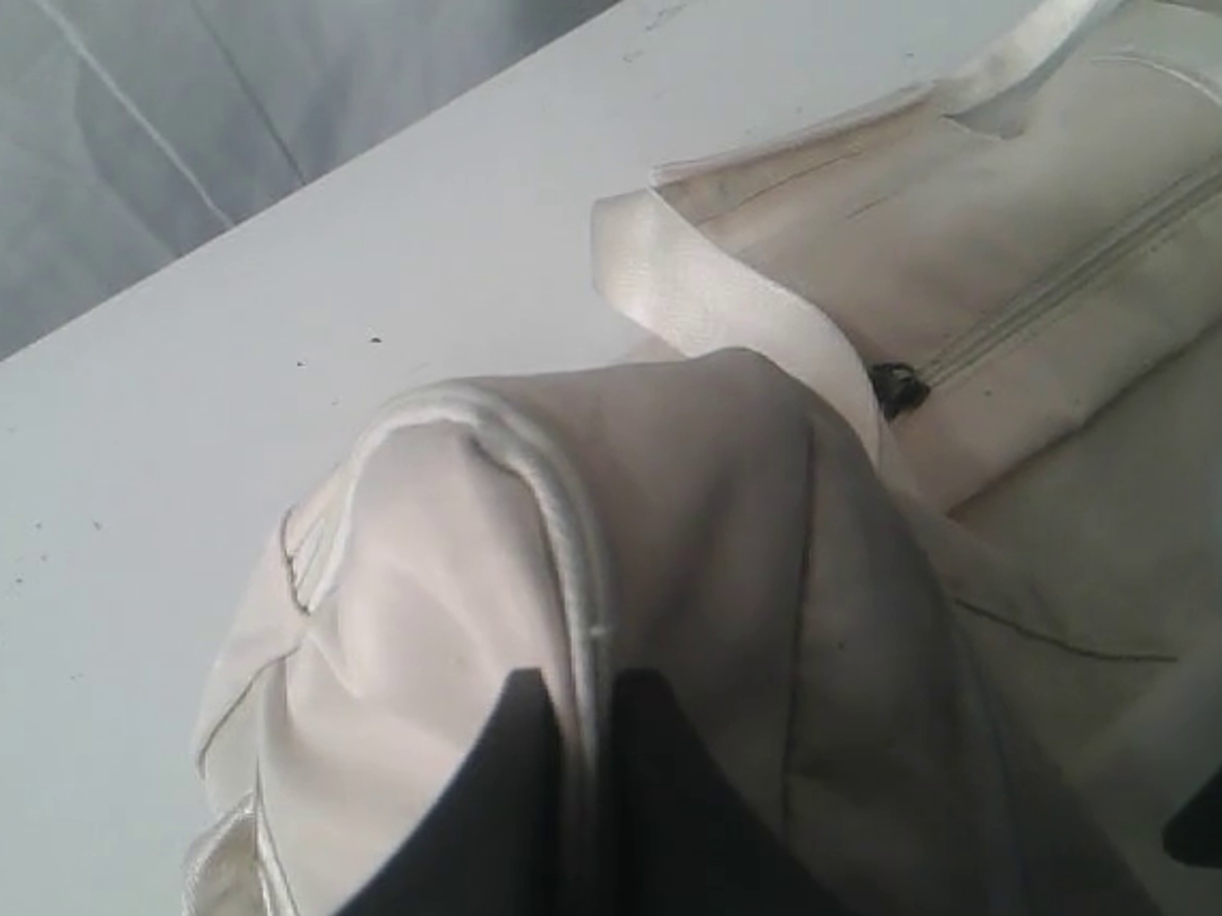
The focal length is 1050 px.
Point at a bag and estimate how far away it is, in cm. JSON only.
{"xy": [991, 319], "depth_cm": 31.5}
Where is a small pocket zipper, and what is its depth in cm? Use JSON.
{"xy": [902, 394], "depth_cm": 31.1}
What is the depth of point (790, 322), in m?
0.324
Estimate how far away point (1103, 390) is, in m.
0.300
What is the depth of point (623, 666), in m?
0.121
